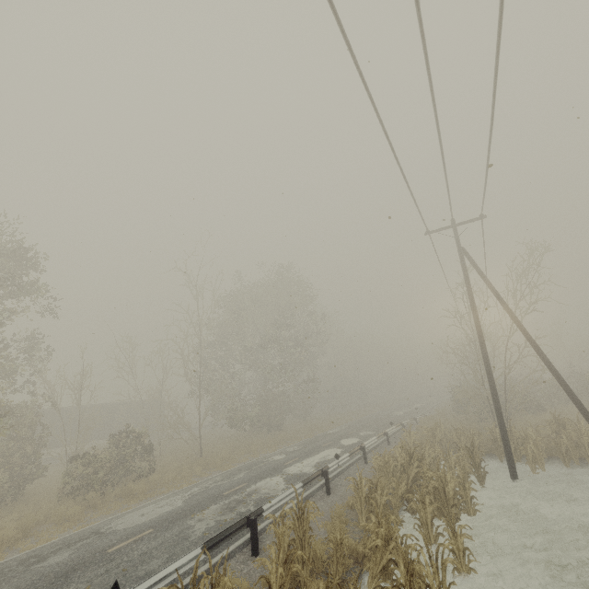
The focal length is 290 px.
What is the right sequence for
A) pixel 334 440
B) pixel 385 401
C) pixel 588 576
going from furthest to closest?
1. pixel 385 401
2. pixel 334 440
3. pixel 588 576

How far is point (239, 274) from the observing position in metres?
33.9

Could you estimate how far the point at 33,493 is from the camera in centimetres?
1686

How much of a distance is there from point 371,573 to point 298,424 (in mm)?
32969

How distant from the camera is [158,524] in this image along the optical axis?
10.9m

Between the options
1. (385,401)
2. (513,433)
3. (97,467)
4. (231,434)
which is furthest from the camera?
(385,401)

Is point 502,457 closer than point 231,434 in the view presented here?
Yes

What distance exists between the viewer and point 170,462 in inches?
870

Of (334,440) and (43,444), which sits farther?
(334,440)

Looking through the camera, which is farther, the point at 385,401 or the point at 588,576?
the point at 385,401

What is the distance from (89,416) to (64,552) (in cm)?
1220

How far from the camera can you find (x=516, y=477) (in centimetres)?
1253

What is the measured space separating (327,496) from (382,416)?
25.9 m

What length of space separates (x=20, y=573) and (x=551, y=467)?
2038 centimetres

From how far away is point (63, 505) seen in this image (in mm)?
13523

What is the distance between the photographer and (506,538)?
28.8ft

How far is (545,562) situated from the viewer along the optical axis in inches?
298

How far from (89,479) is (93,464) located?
73 centimetres

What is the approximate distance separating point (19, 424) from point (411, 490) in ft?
66.1

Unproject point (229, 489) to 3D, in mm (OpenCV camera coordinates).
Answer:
(-3107, 9320, 14102)

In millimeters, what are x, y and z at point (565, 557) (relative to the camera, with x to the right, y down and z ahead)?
(7061, 6845, 7672)
